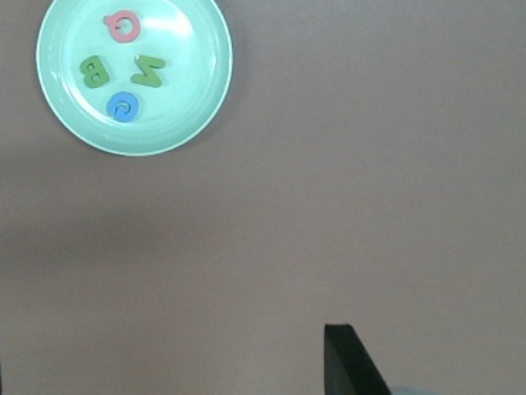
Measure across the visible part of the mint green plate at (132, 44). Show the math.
Real size ~ 19.8 cm
Edges: (37, 57), (232, 57)
Apparent size = 232 - 37 = 195 px
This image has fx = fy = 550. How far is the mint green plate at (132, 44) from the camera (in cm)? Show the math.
Distance from the camera = focal length * real size / apparent size = 550 * 19.8 / 195 = 55.8 cm
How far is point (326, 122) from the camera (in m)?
0.595
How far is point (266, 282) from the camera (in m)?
0.619
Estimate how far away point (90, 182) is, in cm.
60.1
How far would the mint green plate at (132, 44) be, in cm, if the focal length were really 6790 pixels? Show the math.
Distance from the camera = focal length * real size / apparent size = 6790 * 19.8 / 195 = 689.4 cm
